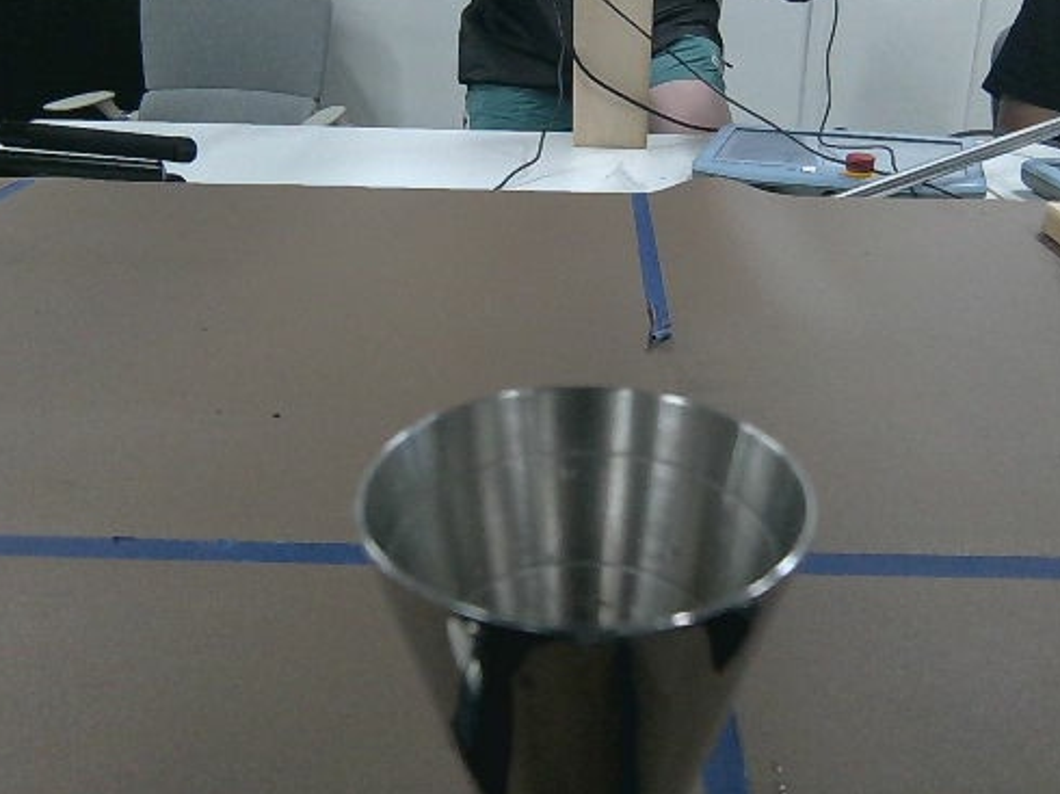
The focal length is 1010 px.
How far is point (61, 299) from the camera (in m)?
0.470
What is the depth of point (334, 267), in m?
0.521
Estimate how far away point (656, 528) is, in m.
0.129
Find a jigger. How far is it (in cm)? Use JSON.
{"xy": [585, 546], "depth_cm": 13.2}
